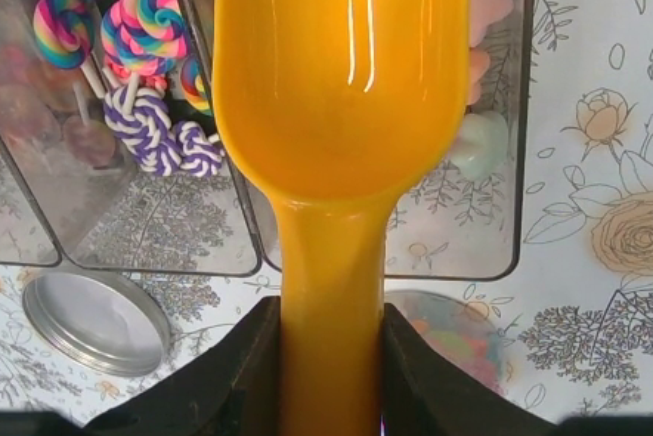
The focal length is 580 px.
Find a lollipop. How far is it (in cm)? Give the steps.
Position in the image: (64, 27)
Endpoints: (40, 51), (91, 42)
Size in the image = √((91 − 40)² + (51 − 42)²) = 52 px
Real size ≈ 1.7 cm
Depth = focal length × real size ÷ size in the image = 580 × 1.7 ÷ 52 = 19.0 cm
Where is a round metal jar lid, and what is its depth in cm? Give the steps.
Position in the image: (93, 315)
Endpoints: (28, 283), (164, 351)
Size in the image = √((164 − 28)² + (351 − 283)²) = 152 px
Real size ≈ 8.6 cm
Depth = focal length × real size ÷ size in the image = 580 × 8.6 ÷ 152 = 32.8 cm
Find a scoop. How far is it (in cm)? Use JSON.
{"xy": [342, 49], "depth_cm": 12.5}
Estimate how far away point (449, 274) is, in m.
0.255
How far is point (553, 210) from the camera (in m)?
0.222
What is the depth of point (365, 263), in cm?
11.9
